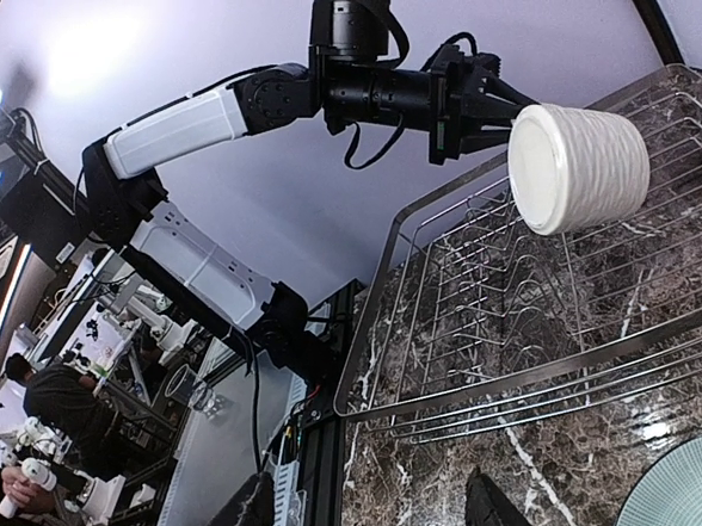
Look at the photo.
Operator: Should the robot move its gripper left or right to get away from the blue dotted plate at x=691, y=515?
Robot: left
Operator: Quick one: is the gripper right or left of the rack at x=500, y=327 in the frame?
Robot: left
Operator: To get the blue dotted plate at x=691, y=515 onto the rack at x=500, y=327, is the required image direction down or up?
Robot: up
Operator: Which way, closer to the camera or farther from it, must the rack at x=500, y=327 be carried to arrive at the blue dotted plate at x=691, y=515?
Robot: closer
